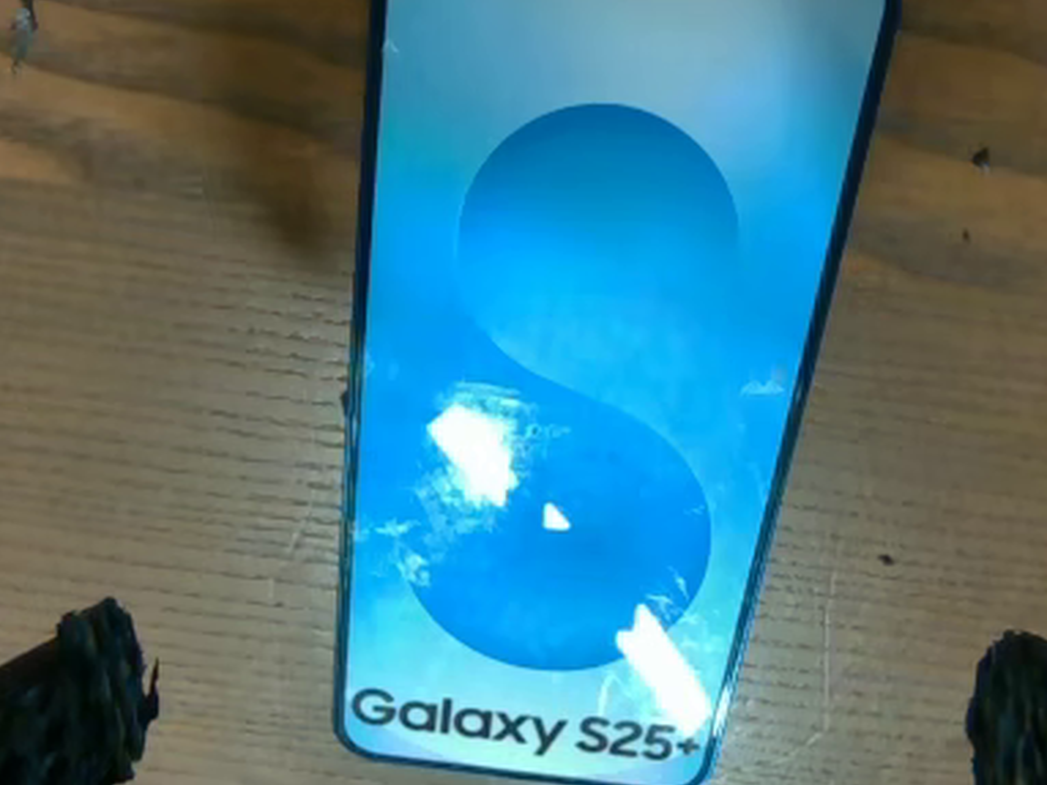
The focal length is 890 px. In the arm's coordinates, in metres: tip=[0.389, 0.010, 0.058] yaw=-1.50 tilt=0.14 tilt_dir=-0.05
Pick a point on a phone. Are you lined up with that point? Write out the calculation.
Phone: at (627, 50)
Going straight down, the gripper lands at: (548, 459)
Offset right in the image: about 0.011 m
Offset up in the image: about 0.065 m
Image right, in the arm's axes = (cos(yaw), sin(yaw)) = (cos(-1.50), sin(-1.50)) = (0.071, -0.997)
Image up, in the arm's axes = (-sin(yaw), cos(yaw)) = (0.997, 0.071)
Move = offset right * image right + offset up * image up = 0.011 * (0.071, -0.997) + 0.065 * (0.997, 0.071) = (0.066, -0.006) m
New position = tip + move = (0.389, 0.010) + (0.066, -0.006) = (0.455, 0.004) m
Distance to move = sqrt(0.066^2 + (-0.006)^2) = 0.066 m
Lined up (within 0.02 m)? 0.066 >= 0.02, so no
